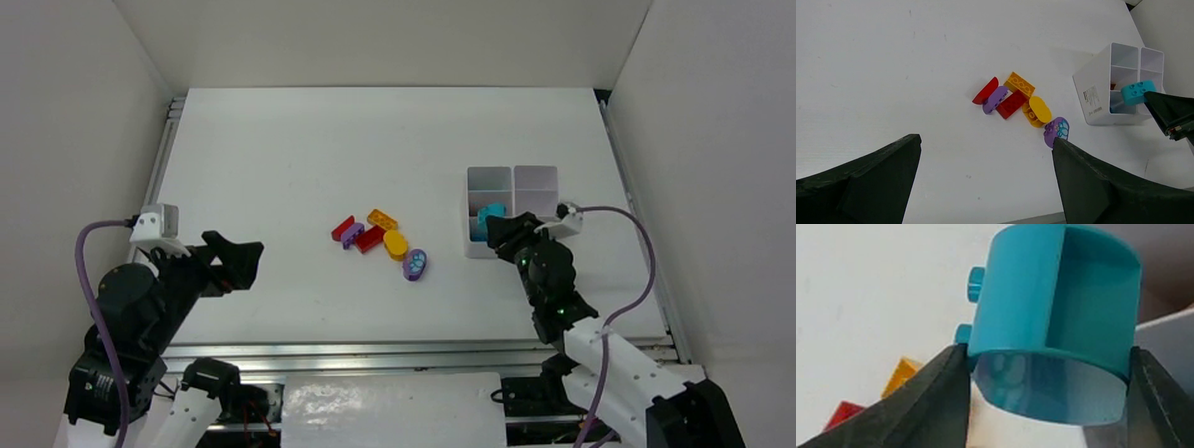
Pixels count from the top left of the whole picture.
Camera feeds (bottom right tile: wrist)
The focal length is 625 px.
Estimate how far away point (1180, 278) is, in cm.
27.3
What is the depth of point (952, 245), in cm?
46.3
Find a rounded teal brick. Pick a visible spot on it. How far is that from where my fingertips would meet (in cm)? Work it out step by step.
Where the fingertips would meet: at (1046, 364), depth ≈ 14.9 cm
Rounded teal brick: at (1055, 324), depth ≈ 13.2 cm
Ahead = object depth − fingertip depth = 13.2 − 14.9 = -1.7 cm
Right of the fingertips ≈ 0.2 cm
Down from the fingertips ≈ -1.1 cm
Distance = √(ahead² + right² + down²) = √((-1.7)² + 0.2² + (-1.1)²) = 2.0 cm
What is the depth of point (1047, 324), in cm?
12.9
